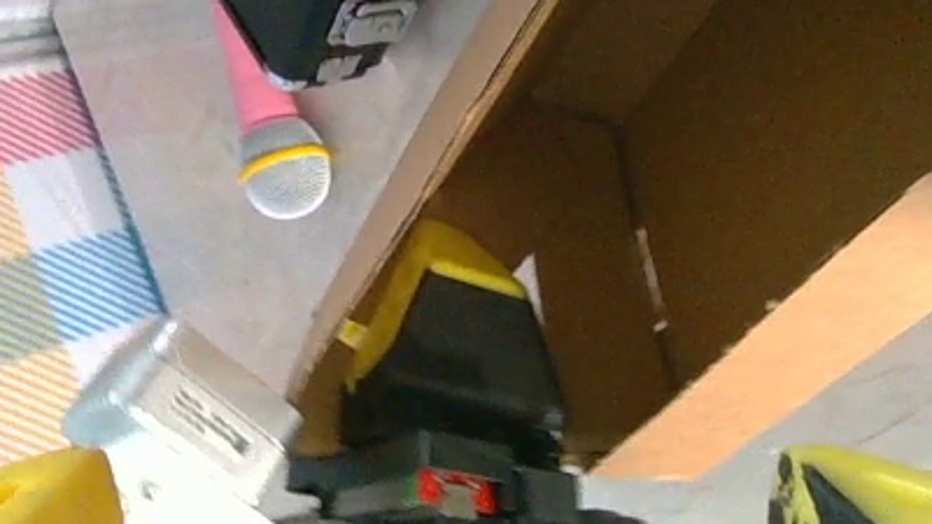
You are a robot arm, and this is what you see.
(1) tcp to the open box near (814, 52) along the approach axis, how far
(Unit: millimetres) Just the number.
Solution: 172
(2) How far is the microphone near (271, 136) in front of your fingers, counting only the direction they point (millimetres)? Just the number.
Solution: 383
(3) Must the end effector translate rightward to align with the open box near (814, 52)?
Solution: yes
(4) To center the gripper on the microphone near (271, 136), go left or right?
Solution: left
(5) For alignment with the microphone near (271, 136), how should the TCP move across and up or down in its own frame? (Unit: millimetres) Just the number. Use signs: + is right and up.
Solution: (-88, -141)
